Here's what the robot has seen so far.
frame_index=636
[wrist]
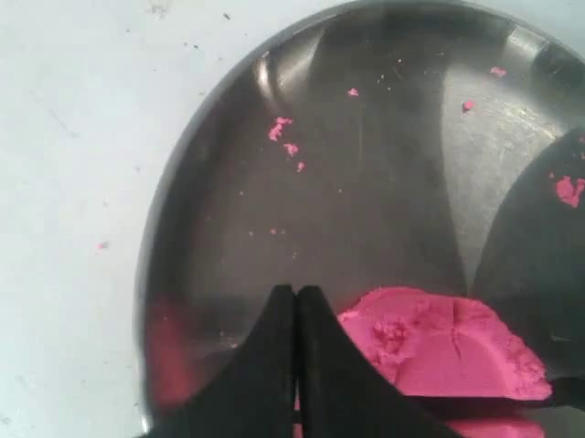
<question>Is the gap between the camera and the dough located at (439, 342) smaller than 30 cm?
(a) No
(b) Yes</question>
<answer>b</answer>
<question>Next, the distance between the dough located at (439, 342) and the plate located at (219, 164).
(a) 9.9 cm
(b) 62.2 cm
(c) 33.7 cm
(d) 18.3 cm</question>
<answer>a</answer>
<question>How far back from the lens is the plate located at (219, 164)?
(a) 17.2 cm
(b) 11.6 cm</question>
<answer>a</answer>
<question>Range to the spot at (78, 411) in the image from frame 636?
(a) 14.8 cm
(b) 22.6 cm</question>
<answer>a</answer>
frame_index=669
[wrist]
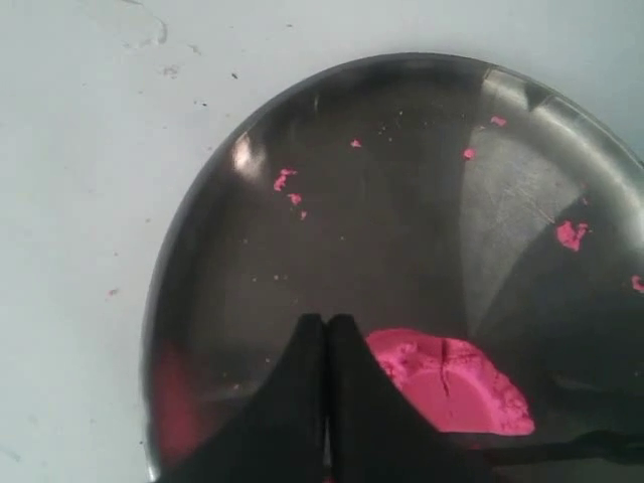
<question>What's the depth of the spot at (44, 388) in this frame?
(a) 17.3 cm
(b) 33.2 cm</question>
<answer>a</answer>
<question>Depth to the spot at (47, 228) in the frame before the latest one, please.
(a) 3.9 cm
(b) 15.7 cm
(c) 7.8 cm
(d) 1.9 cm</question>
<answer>b</answer>
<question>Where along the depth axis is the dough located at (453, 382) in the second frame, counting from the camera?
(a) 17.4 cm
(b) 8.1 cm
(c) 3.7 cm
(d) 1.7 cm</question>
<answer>a</answer>
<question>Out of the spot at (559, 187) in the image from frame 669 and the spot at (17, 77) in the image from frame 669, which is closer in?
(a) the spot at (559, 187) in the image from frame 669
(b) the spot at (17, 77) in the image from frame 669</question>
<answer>b</answer>
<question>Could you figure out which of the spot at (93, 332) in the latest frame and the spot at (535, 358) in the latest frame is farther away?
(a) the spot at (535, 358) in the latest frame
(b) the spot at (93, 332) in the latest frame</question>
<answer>a</answer>
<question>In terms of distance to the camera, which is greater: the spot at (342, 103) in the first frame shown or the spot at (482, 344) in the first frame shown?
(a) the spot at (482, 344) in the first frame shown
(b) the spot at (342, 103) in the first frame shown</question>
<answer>b</answer>
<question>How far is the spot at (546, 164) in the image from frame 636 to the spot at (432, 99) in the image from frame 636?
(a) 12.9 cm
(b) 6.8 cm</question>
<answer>b</answer>
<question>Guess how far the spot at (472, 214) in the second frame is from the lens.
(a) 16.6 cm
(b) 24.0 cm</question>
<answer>b</answer>
